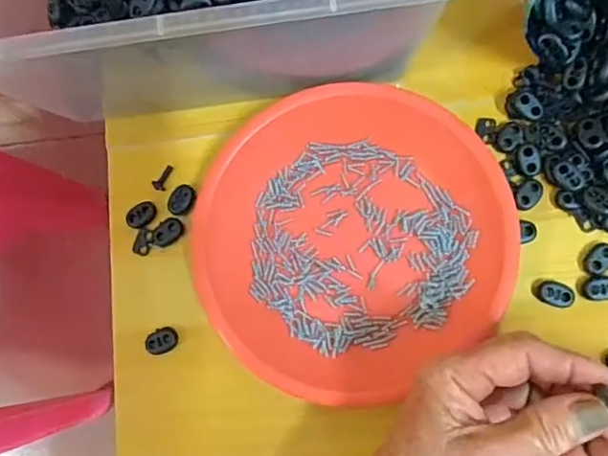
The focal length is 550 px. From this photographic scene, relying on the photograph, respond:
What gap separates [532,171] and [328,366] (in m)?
0.18

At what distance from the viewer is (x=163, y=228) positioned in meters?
0.37

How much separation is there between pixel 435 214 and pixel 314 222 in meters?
0.08

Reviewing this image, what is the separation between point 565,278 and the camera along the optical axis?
0.34 m

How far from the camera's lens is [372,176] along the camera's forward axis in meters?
0.36

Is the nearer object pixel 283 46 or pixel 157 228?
pixel 283 46

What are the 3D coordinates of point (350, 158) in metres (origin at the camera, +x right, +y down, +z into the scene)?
(0.031, -0.046, 0.367)

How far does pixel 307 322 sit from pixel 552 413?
15.2cm

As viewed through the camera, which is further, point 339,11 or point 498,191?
point 498,191

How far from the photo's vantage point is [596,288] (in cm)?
33.8

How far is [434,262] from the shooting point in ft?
1.15

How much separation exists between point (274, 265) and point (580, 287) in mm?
193

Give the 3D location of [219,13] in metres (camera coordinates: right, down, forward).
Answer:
(-0.037, -0.094, 0.240)

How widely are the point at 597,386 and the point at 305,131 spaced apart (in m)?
0.22

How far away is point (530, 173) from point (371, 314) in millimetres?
135

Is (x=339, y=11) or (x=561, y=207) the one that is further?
(x=561, y=207)

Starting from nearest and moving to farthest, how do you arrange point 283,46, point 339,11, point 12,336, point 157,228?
point 339,11, point 283,46, point 157,228, point 12,336

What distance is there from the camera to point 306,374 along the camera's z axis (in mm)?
332

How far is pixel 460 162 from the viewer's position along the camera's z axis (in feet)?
1.12

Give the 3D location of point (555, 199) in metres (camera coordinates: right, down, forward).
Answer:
(0.161, -0.018, 0.350)

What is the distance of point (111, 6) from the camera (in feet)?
1.17

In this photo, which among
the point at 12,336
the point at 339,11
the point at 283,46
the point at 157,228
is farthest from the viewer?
the point at 12,336

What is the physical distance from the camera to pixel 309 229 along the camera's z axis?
0.36 meters
